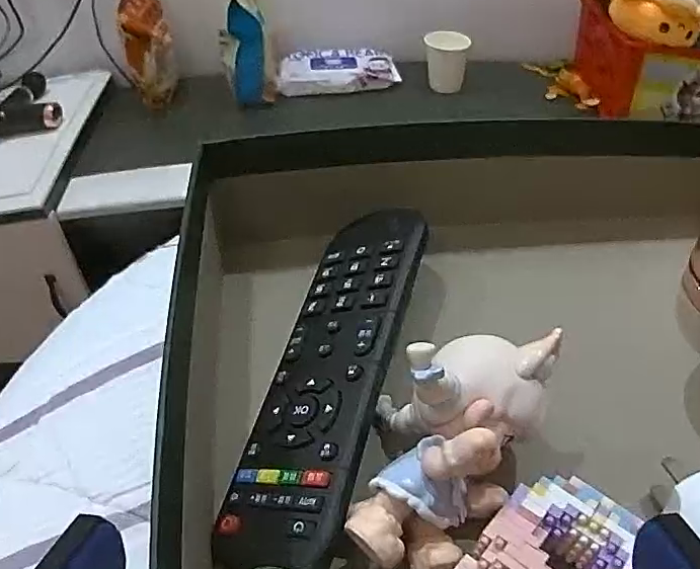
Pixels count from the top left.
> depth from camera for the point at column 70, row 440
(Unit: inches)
8.3 inches.
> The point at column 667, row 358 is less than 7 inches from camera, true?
No.
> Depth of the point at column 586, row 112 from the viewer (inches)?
37.2 inches.
